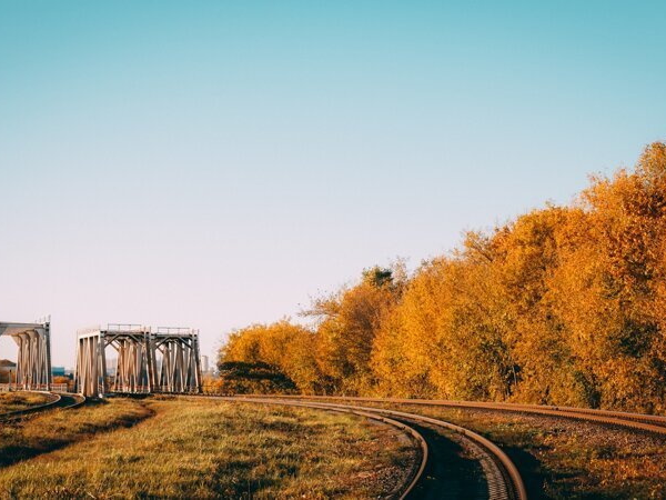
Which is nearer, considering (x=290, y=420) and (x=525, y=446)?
(x=525, y=446)

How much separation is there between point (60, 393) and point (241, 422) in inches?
1598

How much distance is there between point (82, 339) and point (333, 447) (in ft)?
182

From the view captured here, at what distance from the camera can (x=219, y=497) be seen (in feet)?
42.3

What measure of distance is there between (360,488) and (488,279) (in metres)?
27.2

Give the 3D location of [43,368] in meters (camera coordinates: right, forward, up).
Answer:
(-33.03, 74.16, -13.50)

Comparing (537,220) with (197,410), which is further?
(537,220)

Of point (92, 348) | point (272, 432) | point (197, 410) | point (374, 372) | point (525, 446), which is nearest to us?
point (525, 446)

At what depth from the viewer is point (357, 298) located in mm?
58932

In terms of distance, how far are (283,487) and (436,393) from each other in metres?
31.8

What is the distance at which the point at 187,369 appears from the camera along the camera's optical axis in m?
66.7

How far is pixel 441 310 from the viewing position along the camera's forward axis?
41542mm

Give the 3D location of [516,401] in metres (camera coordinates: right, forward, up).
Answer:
(9.93, 35.39, -8.20)

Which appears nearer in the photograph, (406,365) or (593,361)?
(593,361)

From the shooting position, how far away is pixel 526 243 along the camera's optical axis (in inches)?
1523

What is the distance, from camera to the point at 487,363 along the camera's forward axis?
37.9 m

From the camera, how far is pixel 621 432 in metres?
18.1

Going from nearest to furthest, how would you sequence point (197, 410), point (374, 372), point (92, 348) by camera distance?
point (197, 410)
point (374, 372)
point (92, 348)

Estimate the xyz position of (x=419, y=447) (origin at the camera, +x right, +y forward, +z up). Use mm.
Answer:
(2363, 17962, -5418)

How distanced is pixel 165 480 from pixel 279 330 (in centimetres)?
5971

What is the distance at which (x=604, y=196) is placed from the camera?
33.3m

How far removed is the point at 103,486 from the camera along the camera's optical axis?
45.5 feet

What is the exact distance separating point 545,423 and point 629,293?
843 cm
